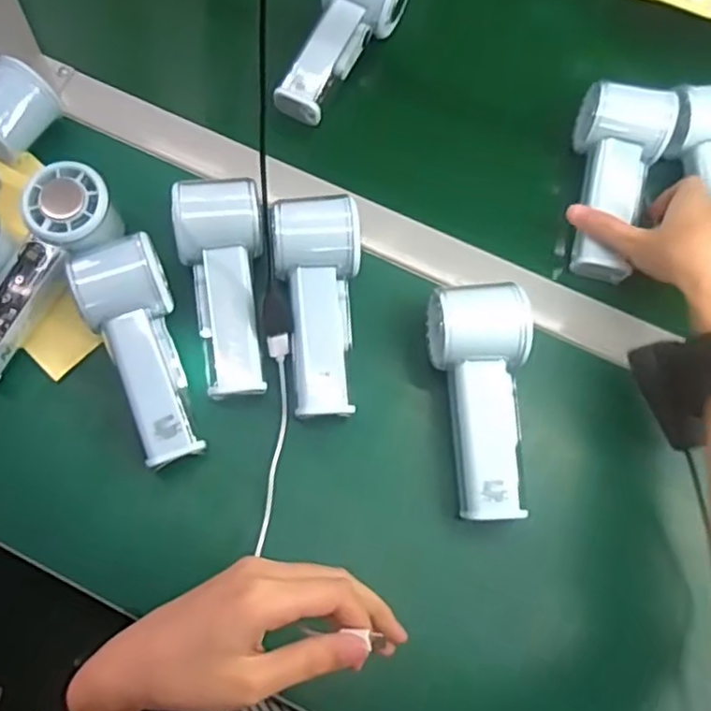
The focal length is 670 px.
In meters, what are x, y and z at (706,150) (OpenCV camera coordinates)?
(0.264, -0.157, 0.532)

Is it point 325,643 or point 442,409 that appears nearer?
point 325,643

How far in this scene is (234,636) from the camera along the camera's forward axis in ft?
1.00

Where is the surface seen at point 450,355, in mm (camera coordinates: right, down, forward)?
(59, 0, 442)

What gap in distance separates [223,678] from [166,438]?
15.7 cm

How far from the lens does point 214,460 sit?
449 mm

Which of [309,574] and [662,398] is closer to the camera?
[309,574]

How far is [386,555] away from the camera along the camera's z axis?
46.7 cm

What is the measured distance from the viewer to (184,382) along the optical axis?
0.45 metres

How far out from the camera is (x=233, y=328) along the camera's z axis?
444 millimetres

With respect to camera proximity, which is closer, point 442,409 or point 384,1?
point 442,409

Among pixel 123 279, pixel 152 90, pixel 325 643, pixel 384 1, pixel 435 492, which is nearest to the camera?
pixel 325 643

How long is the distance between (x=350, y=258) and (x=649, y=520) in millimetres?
290

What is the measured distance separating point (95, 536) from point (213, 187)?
0.892 feet

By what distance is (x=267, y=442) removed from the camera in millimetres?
453

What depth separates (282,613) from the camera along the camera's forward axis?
31.3 cm

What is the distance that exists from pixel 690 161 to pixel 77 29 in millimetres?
885

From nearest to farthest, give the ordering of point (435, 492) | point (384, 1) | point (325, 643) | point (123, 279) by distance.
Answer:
point (325, 643) < point (123, 279) < point (435, 492) < point (384, 1)

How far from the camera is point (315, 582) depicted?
1.064 ft

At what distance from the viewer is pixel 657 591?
49.1 cm

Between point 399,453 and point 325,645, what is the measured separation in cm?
17.5

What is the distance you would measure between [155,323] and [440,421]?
20.7 centimetres

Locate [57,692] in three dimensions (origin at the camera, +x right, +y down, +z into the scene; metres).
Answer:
(-0.153, 0.172, 0.332)
